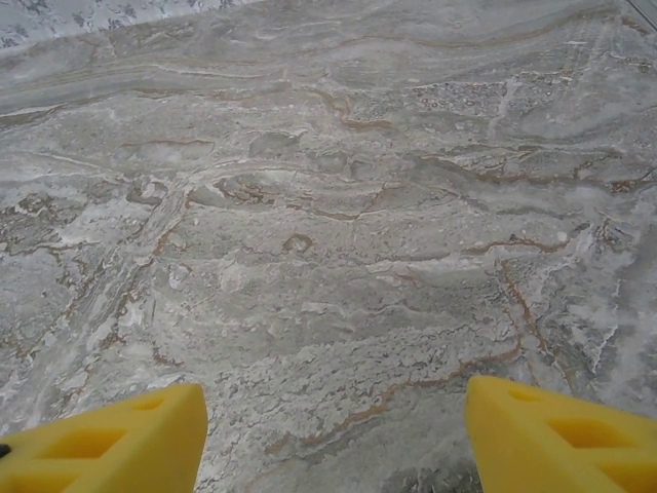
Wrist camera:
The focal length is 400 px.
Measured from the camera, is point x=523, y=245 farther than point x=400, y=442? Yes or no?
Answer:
yes
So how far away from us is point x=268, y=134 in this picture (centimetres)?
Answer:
Its depth is about 25 centimetres.
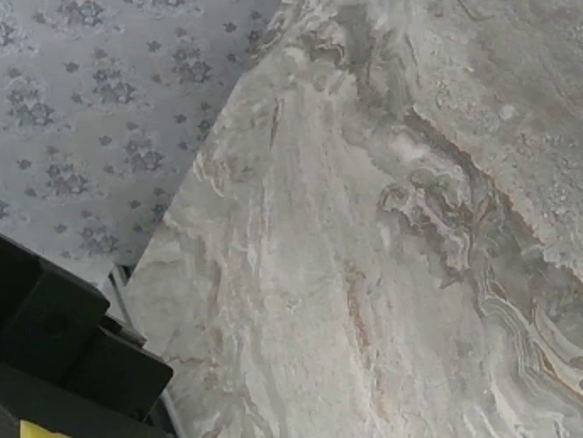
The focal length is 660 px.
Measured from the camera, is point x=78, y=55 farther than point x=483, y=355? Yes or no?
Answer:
yes
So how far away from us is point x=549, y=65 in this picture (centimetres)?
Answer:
Its depth is about 40 centimetres.
